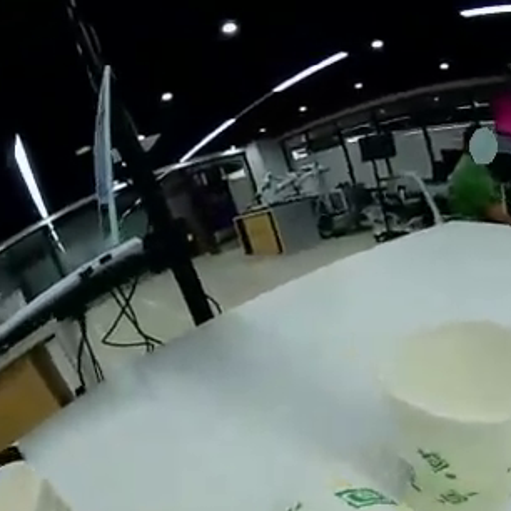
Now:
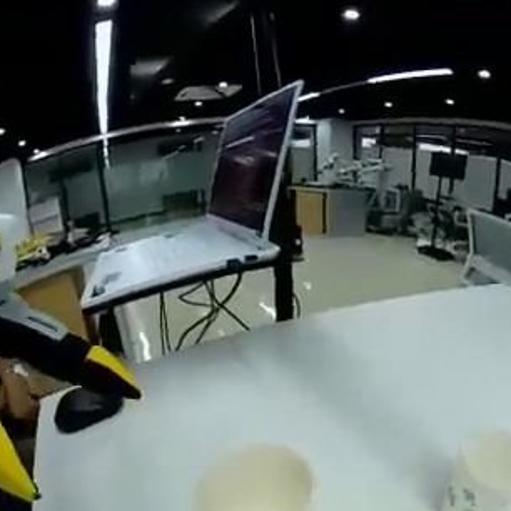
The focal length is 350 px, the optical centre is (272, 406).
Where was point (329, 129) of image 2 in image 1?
[258, 152]
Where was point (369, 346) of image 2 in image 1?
[299, 322]
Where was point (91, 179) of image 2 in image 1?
[47, 265]
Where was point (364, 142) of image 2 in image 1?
[295, 155]
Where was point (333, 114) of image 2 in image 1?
[256, 136]
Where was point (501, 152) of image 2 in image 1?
[425, 120]
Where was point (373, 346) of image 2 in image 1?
[303, 321]
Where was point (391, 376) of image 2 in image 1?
[326, 344]
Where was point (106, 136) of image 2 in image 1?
[48, 220]
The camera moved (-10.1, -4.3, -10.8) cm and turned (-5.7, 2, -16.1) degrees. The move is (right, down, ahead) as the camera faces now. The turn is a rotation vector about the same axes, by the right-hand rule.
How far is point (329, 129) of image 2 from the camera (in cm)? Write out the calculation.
In image 1: (258, 152)
Lens distortion: too large to triangulate
Estimated depth ~ 442.2 cm
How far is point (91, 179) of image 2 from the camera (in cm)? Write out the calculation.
In image 1: (47, 265)
Lens distortion: too large to triangulate
Estimated depth ~ 413.3 cm
